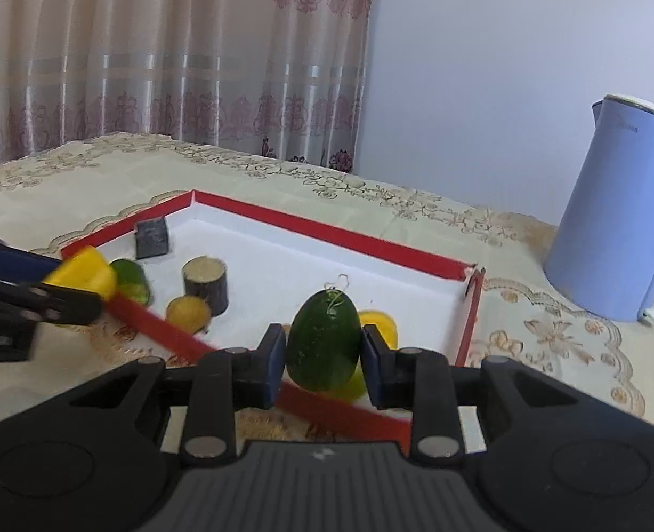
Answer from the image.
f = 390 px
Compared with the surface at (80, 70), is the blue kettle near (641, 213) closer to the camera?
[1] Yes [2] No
[1]
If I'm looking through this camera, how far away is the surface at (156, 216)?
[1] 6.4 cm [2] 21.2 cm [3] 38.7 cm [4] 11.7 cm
[3]
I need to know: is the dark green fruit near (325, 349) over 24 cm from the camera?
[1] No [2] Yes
[1]
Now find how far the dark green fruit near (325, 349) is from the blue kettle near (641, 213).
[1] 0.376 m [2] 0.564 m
[1]
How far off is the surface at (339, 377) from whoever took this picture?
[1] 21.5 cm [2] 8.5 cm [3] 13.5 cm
[3]
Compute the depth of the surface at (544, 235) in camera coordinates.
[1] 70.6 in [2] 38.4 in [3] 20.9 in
[3]
